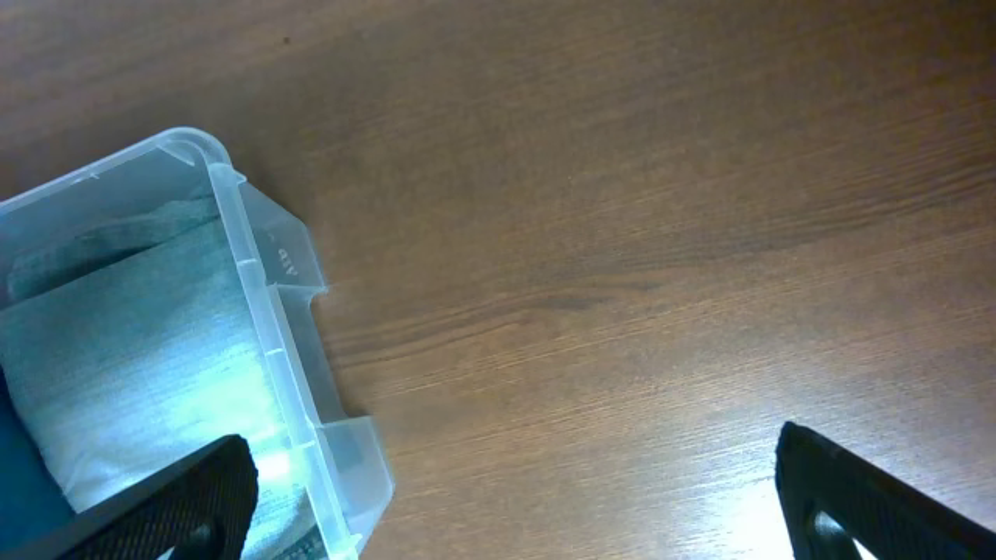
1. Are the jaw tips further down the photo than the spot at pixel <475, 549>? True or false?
False.
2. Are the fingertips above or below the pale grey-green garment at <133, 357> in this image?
In the image, the fingertips are below the pale grey-green garment at <133, 357>.
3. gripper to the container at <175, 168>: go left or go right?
For the container at <175, 168>, it's left.
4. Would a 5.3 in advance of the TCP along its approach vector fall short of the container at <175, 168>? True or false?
true
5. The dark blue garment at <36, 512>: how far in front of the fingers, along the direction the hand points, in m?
Around 0.169 m to go.
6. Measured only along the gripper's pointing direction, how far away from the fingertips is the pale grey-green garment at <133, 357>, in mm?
The pale grey-green garment at <133, 357> is 232 mm ahead.
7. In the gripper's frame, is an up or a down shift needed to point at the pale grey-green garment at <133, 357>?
In the gripper's own frame, the vertical direction toward the pale grey-green garment at <133, 357> is down.
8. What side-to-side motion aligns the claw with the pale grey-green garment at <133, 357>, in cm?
Approximately 26.3 cm to the left.
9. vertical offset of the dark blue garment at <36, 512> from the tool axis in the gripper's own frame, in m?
The TCP, moving up or down in gripper coordinates to center on the dark blue garment at <36, 512>, needs to go 0.215 m down.
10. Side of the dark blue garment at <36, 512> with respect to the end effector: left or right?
From what I can see, left.
